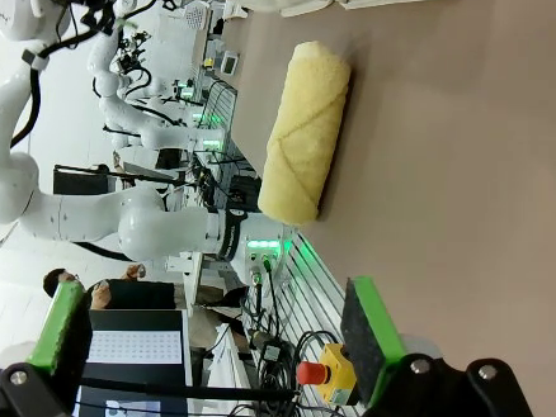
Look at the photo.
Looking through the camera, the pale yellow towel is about 54.4 cm away.
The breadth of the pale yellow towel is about 8.3 cm.
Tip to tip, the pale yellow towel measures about 22.8 cm.
